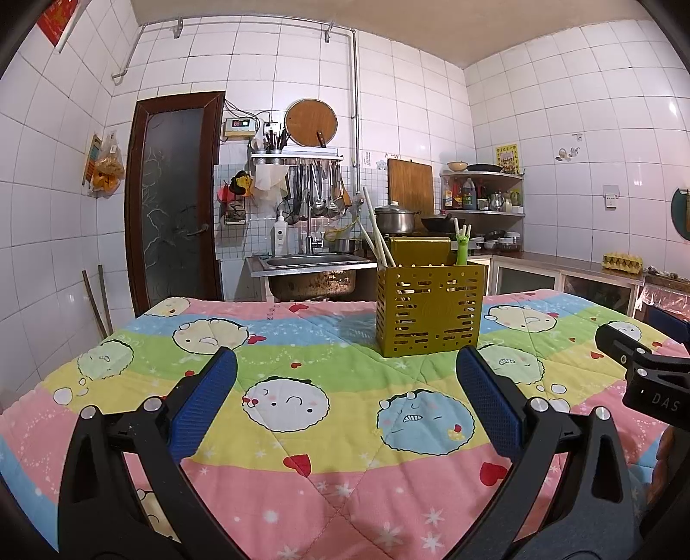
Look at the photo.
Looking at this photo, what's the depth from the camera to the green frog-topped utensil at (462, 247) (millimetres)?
Approx. 398 millimeters.
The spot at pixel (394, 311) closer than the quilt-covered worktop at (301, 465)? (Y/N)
N.
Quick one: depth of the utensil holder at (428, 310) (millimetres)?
Approx. 352 millimeters.
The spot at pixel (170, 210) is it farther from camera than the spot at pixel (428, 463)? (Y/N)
Y.
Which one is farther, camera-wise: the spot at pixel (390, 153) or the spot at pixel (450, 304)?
The spot at pixel (390, 153).
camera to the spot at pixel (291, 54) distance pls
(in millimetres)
Approx. 1426 millimeters.
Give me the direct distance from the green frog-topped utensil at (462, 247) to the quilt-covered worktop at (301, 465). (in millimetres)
Approx. 373 millimeters.
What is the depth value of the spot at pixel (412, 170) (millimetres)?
Approx. 1938 millimeters.
